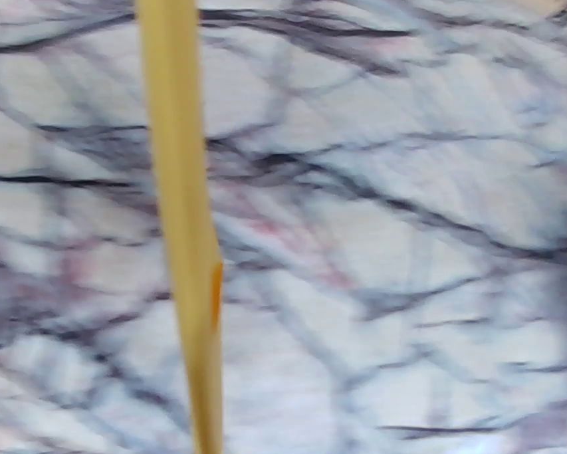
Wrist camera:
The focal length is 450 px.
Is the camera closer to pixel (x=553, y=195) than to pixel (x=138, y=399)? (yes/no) no
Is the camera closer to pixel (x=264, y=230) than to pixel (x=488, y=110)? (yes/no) yes
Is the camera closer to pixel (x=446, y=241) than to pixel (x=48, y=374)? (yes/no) no
